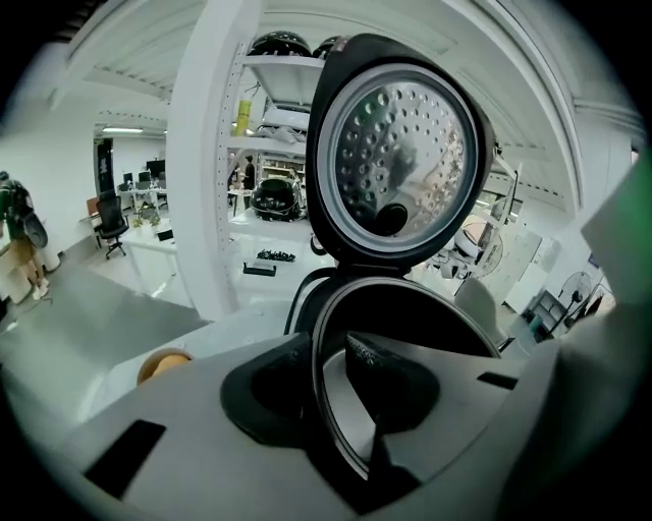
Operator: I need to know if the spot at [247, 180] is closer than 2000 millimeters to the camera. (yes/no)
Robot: No.
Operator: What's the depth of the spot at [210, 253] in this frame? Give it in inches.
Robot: About 28.3 inches.
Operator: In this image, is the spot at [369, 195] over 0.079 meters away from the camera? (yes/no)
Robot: Yes.
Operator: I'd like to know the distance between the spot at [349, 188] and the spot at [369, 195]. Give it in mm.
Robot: About 23 millimeters.
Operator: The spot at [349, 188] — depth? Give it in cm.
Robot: About 15.1 centimeters.
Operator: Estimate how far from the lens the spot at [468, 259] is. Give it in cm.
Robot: About 100.6 centimeters.
